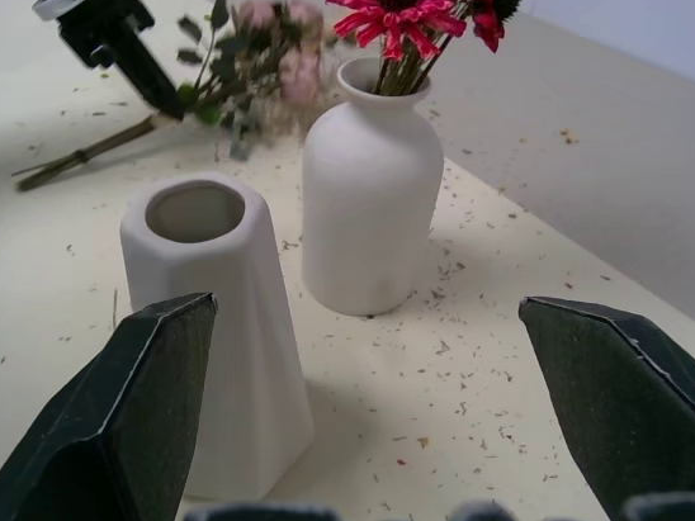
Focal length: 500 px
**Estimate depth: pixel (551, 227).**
15.7 in.

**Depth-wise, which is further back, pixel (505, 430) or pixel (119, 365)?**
Pixel (505, 430).

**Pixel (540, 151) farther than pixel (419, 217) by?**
8.0 in.

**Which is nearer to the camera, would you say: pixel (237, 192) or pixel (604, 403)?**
Pixel (604, 403).

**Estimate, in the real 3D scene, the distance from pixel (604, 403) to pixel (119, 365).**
2.8 in.

